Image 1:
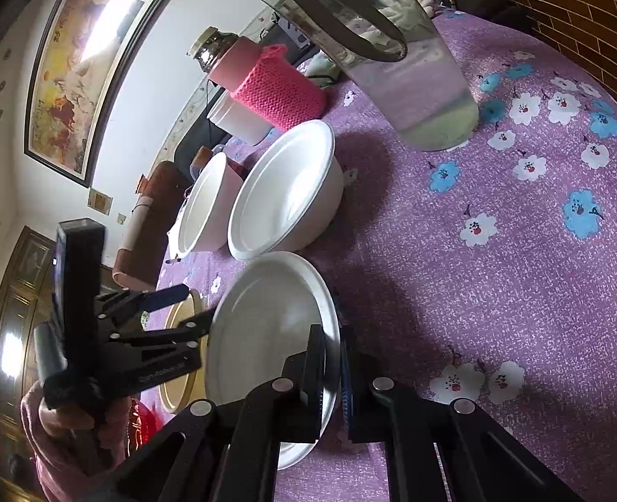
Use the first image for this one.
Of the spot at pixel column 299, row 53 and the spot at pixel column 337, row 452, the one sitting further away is the spot at pixel column 299, row 53.
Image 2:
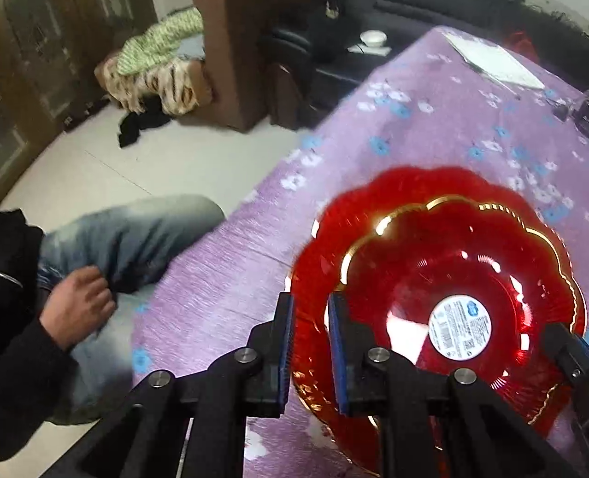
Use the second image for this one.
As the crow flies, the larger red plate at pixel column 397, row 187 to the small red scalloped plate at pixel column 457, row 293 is 0.077 m.
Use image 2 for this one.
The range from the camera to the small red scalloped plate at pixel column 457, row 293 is 0.154 m.
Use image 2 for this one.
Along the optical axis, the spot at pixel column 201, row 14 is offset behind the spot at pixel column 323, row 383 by 0.753 m.
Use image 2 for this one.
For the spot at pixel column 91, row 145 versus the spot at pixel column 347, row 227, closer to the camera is the spot at pixel column 347, row 227.
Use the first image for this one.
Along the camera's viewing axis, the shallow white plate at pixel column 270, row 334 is 0.181 m out.
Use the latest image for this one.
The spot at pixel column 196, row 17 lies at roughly 1.188 m from the camera.
